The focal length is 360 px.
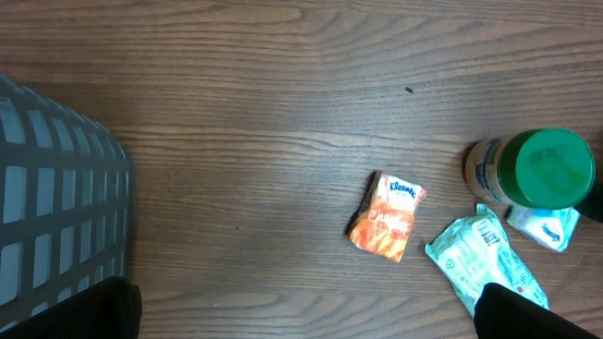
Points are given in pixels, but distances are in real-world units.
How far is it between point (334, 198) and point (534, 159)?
17.5 cm

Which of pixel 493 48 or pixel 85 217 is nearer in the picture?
pixel 85 217

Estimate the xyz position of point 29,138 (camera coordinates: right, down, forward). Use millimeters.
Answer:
(-139, -16, 181)

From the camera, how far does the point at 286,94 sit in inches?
13.92

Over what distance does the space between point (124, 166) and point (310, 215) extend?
17.8cm

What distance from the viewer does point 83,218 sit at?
0.241 meters

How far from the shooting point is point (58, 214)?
20.9cm

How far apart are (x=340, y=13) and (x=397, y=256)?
0.245m

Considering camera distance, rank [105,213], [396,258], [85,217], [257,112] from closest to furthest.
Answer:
1. [85,217]
2. [105,213]
3. [396,258]
4. [257,112]

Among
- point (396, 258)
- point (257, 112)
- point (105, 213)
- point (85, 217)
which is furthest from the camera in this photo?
point (257, 112)

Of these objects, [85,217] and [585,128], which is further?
[585,128]

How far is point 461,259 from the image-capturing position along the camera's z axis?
33.6 centimetres

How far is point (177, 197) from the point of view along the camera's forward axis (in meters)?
0.351

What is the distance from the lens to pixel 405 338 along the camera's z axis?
357 mm

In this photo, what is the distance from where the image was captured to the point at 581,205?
1.080 ft

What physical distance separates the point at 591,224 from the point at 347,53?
31.0cm

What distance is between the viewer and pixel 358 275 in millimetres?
356

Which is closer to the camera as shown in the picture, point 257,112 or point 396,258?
point 396,258

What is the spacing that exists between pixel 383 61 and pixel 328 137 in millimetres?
95

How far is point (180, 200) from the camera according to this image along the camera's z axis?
0.351 m

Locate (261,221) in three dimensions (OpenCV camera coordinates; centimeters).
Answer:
(-4.0, 5.2, 35.3)

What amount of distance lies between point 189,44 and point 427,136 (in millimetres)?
256

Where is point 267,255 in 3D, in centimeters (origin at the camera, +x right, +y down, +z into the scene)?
(-3.4, 8.6, 35.3)
